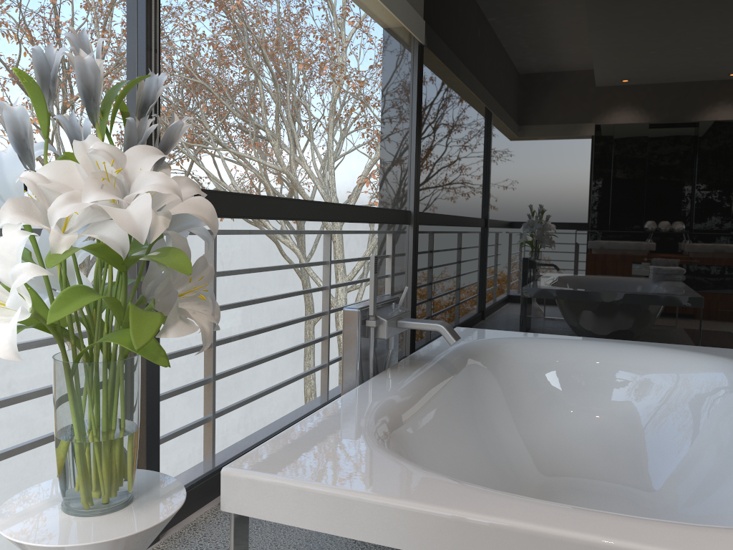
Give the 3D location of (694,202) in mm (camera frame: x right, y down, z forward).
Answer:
(1901, -384, 3676)

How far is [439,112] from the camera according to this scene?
4.19 metres

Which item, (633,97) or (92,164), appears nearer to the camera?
(92,164)

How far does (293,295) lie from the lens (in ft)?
16.6

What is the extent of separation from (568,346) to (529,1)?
7.74 ft

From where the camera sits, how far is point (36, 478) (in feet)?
8.14

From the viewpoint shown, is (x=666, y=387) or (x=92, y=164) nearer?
(x=92, y=164)

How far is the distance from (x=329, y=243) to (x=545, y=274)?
2200 millimetres

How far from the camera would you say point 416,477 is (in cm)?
119

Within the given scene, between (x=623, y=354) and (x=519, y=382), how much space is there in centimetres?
44

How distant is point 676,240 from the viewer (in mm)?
3721

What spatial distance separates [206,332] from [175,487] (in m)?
0.34

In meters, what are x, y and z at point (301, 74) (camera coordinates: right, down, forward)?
(-1.93, -5.80, 18.93)

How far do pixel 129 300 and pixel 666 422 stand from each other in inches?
83.7

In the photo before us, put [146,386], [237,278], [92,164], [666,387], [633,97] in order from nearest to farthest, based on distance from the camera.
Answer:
[92,164], [146,386], [666,387], [237,278], [633,97]

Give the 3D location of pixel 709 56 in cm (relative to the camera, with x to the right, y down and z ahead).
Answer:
(195, -120, 361)

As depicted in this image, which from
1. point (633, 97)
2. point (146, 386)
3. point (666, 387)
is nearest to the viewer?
point (146, 386)

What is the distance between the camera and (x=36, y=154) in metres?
1.08

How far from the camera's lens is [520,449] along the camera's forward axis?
245cm

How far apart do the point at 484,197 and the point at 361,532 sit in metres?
3.24

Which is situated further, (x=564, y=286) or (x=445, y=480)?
(x=564, y=286)

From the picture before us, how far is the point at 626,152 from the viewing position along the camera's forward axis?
379 centimetres

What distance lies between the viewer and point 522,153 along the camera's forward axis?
401cm
